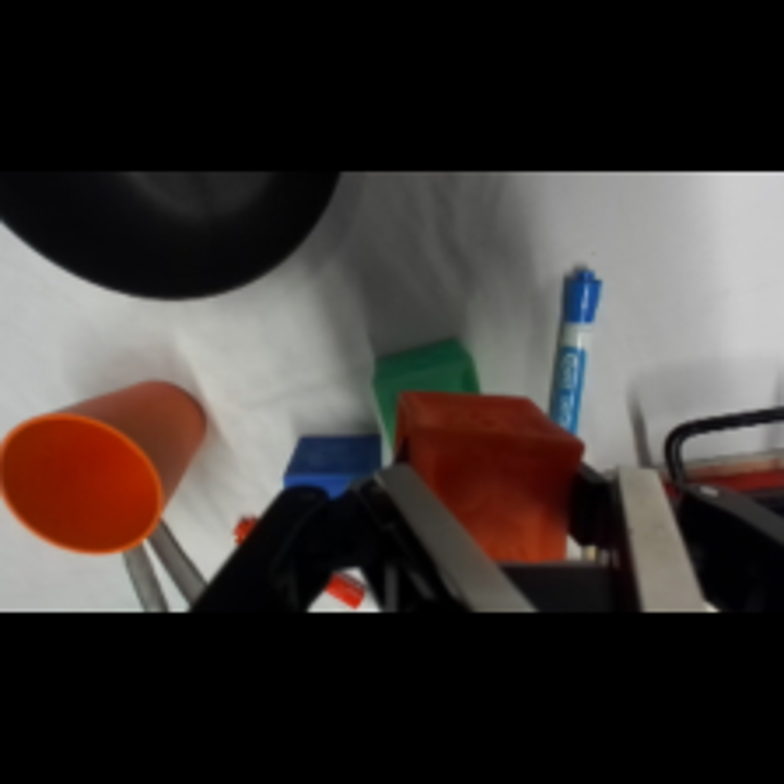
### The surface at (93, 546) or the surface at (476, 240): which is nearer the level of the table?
surface at (476, 240)

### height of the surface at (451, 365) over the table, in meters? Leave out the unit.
0.048

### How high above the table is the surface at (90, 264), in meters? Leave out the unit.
0.057

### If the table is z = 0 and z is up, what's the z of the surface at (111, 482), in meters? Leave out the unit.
0.034

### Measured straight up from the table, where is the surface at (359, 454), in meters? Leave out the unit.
0.026

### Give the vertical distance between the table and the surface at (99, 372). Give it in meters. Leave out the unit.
0.000

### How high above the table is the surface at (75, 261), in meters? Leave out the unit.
0.059

